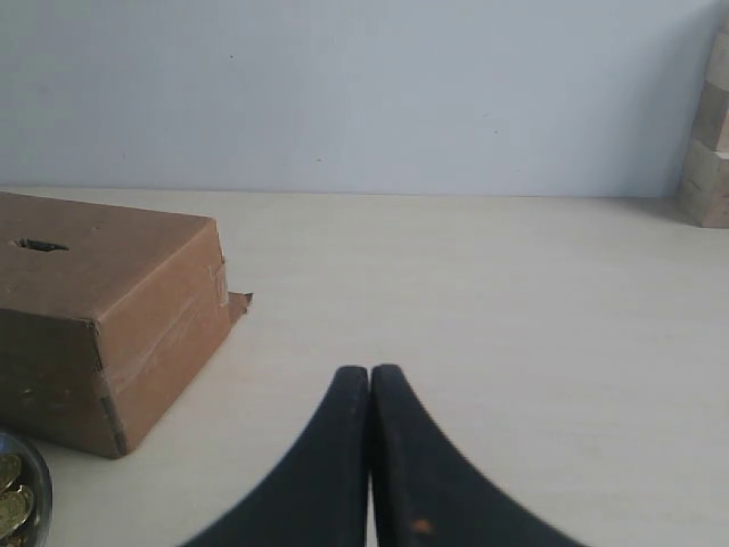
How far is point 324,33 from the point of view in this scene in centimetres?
61.3

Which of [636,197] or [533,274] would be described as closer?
[533,274]

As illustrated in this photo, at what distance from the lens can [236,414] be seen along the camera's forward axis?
379mm

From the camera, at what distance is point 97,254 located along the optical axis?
1.181 feet

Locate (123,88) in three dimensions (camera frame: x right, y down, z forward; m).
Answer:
(-0.282, -0.194, 0.667)

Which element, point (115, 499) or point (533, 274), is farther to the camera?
point (533, 274)

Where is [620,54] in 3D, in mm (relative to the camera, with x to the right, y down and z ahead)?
(270, -208, 595)

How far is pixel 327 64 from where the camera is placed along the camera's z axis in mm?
630

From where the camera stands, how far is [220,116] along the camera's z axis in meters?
0.675

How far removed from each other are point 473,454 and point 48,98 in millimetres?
638

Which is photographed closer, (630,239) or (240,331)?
(240,331)

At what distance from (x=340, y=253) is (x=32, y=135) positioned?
1.445 ft

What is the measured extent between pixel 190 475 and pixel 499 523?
0.315 metres

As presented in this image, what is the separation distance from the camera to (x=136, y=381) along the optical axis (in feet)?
1.113

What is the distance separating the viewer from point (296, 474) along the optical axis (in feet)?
0.251

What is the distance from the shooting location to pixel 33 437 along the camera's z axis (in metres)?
0.366

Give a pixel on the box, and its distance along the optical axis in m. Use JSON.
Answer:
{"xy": [108, 313], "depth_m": 0.309}
